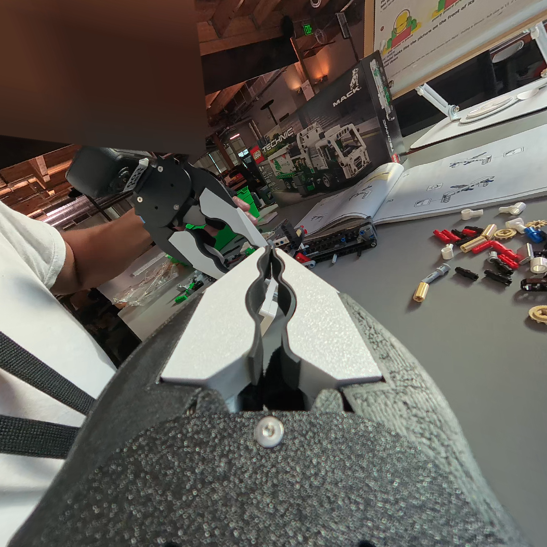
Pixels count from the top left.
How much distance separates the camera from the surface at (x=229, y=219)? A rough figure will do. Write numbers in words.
twenty-five centimetres
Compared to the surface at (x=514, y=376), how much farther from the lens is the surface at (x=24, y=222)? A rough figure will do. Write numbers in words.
nineteen centimetres
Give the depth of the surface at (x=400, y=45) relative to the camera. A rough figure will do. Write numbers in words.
forty-one centimetres
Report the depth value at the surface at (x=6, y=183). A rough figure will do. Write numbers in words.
four hundred fifty-eight centimetres
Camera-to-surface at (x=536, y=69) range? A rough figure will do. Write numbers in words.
one hundred forty-seven centimetres
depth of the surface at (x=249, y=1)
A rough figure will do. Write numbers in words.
four hundred fifty-one centimetres
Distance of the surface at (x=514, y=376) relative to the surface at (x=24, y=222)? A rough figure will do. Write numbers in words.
fifty-one centimetres
